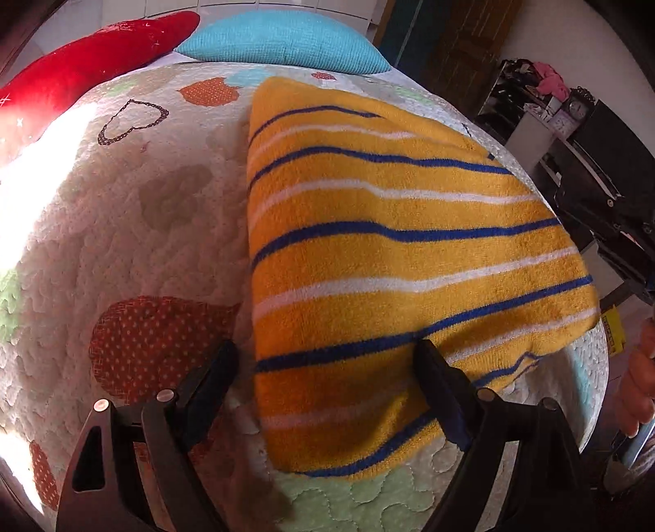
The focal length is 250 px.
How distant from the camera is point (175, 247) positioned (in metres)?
0.132

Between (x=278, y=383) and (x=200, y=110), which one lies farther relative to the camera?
(x=200, y=110)

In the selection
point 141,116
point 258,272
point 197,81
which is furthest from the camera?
point 197,81

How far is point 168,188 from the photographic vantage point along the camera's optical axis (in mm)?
155

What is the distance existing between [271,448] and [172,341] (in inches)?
2.74

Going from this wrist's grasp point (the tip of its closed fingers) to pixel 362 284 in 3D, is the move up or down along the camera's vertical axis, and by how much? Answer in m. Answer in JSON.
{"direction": "up", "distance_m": 0.031}

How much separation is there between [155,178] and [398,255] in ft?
0.621

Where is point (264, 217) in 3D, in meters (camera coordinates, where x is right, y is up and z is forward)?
(-0.026, 0.024, 0.103)

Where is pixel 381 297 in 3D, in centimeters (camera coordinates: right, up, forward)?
(2.1, -0.9, 9.1)

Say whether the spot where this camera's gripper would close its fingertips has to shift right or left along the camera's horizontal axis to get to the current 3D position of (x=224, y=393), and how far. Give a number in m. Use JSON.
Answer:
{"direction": "left", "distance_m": 0.040}

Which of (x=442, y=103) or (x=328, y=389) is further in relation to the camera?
(x=442, y=103)

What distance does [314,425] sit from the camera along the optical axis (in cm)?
7.7

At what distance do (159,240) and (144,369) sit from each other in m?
0.079

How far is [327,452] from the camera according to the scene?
0.075 m

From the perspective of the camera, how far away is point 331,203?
0.096 meters

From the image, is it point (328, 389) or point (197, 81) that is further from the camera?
point (197, 81)

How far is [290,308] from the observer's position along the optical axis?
8.7cm

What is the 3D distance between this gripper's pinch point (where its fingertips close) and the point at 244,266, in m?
0.060

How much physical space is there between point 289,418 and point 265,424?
0.013 m

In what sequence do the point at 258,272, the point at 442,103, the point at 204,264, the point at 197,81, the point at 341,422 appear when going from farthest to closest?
the point at 442,103 → the point at 197,81 → the point at 204,264 → the point at 258,272 → the point at 341,422

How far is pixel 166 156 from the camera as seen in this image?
0.573ft

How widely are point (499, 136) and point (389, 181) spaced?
7.254 ft

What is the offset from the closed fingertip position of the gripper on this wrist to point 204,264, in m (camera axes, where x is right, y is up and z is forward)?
(-0.068, 0.040, 0.000)

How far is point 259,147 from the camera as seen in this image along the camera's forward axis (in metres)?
0.122

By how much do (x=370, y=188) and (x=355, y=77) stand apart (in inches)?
17.13

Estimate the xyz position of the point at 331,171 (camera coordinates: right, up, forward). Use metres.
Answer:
(0.003, 0.044, 0.102)

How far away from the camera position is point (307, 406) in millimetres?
78
